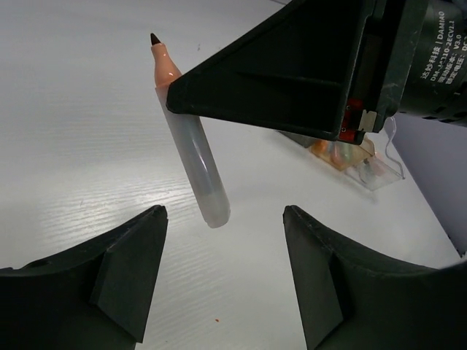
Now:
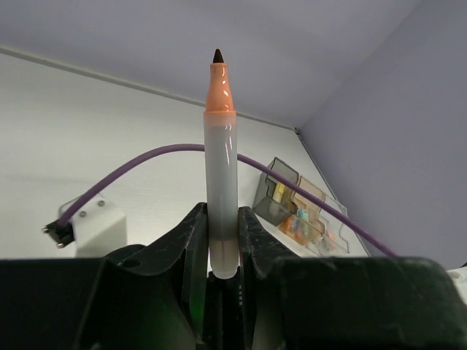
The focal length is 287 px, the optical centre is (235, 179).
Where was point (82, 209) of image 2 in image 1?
out of view
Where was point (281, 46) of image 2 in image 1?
out of view
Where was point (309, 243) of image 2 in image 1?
[349, 168]
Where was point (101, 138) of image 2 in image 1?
[12, 17]
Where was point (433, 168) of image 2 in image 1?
out of view
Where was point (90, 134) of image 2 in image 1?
out of view
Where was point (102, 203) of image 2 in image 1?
moved
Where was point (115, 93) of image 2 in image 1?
out of view
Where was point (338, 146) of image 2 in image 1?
hidden
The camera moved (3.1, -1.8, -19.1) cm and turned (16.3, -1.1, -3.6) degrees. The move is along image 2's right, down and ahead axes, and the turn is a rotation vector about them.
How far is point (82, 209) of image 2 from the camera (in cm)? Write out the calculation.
Same point in image 1: out of view, so can't triangulate
Estimated depth ≈ 25.6 cm
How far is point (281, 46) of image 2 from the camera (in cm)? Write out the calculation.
Same point in image 1: out of view, so can't triangulate
Estimated depth ≈ 78.6 cm
